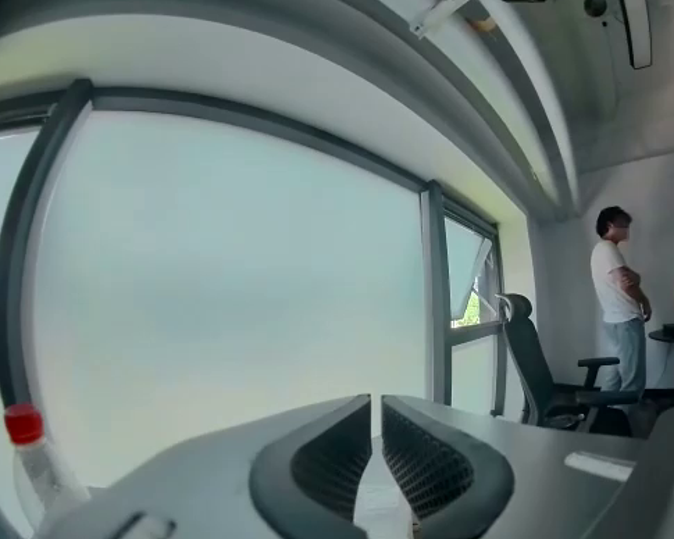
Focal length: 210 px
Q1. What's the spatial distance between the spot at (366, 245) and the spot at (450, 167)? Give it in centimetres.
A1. 62.5 centimetres

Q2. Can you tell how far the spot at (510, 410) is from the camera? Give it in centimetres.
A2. 111.1 centimetres

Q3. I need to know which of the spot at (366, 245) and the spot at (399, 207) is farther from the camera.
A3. The spot at (399, 207)

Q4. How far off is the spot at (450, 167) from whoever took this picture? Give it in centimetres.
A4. 94.4 centimetres

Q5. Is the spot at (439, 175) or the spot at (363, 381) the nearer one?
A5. The spot at (363, 381)

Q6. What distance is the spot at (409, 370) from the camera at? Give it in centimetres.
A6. 91.3 centimetres

